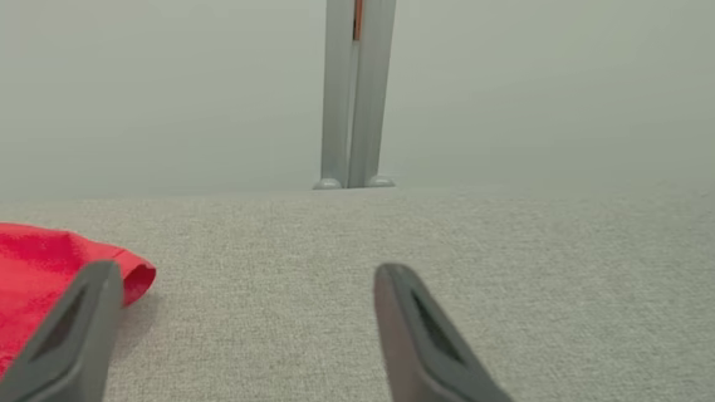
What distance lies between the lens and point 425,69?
777mm

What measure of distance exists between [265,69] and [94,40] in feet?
0.65

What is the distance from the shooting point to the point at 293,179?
0.80 m

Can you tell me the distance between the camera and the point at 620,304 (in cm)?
34.9

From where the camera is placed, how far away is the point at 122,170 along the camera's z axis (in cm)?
73.4

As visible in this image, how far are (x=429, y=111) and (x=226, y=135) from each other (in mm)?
252

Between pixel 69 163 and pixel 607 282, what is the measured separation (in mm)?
605

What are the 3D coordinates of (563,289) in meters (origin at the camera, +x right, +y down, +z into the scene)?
(0.109, 0.049, 0.358)

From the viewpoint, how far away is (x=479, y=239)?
409 mm

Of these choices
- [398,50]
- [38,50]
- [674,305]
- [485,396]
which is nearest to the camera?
[485,396]

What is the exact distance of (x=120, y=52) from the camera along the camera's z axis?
26.57 inches

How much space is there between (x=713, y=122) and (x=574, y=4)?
0.27 m

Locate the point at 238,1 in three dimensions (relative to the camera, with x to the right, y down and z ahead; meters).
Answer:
(-0.133, -0.223, 0.688)

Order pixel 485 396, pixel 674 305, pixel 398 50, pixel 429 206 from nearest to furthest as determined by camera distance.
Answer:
pixel 485 396 → pixel 674 305 → pixel 429 206 → pixel 398 50

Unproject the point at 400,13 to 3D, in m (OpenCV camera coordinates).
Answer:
(0.045, -0.213, 0.741)

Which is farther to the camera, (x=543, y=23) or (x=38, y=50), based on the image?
(x=543, y=23)

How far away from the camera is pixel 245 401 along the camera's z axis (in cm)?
25.9

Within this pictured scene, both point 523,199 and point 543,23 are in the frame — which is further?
point 543,23

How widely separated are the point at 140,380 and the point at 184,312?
0.176ft

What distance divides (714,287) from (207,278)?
0.28 meters

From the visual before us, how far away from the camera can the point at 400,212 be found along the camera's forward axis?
0.44 m

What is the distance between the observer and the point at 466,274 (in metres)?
0.36

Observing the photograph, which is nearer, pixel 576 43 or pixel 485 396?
pixel 485 396
